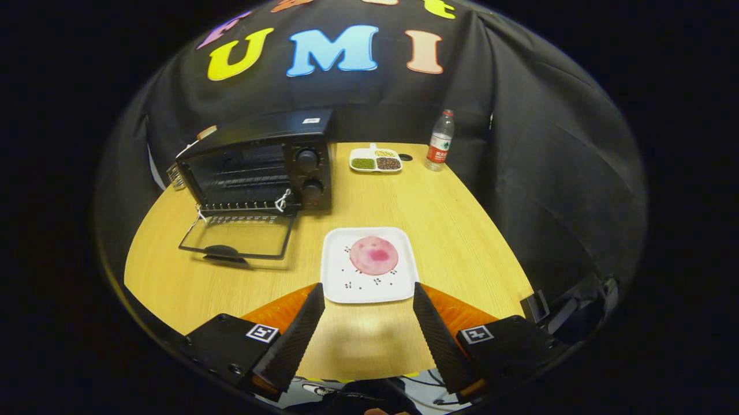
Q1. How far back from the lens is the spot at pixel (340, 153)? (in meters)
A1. Approximately 0.641 m.

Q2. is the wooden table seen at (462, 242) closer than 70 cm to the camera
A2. Yes.

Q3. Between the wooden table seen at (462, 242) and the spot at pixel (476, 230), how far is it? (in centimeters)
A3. Approximately 6.1 cm.

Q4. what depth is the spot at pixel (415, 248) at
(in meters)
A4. Approximately 0.322 m.

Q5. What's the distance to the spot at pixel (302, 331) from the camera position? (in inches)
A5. Approximately 3.1 in.

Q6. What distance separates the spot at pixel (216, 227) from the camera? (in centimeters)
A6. Approximately 32.7 cm.

